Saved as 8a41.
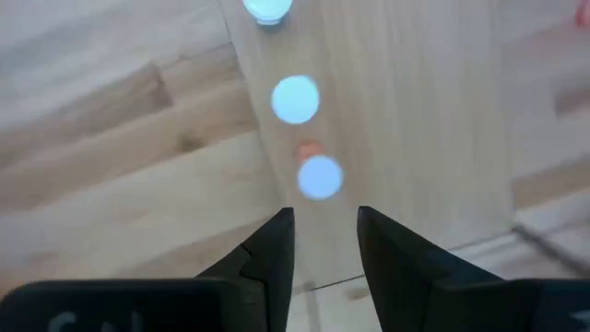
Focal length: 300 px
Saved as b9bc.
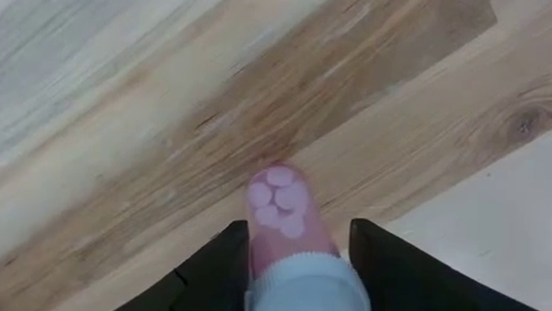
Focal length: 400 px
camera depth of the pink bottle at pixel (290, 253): 3.6 inches
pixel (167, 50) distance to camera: 4.8 inches
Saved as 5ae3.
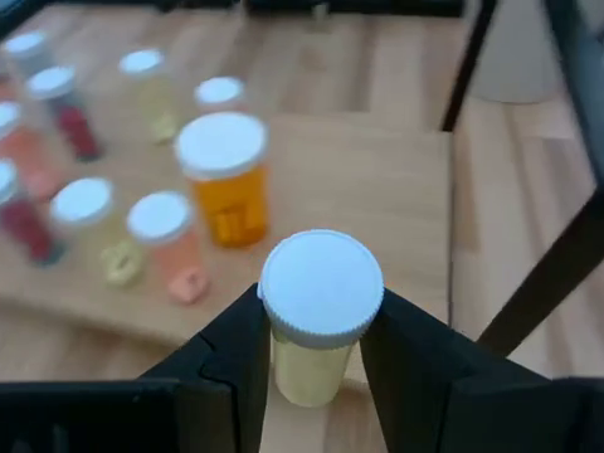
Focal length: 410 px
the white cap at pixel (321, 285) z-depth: 3.3 inches
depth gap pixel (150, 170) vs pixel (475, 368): 8.6 inches
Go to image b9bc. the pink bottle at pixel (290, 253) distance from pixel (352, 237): 0.8 inches
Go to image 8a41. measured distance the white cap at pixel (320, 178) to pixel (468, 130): 5.8 inches
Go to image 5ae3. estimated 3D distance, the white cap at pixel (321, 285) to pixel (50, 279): 8.1 inches
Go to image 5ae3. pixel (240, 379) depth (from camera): 2.5 inches
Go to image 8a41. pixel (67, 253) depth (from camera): 11.8 inches
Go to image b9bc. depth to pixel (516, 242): 6.2 inches
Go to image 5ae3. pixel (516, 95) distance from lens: 15.5 inches
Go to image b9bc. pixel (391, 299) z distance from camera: 3.1 inches
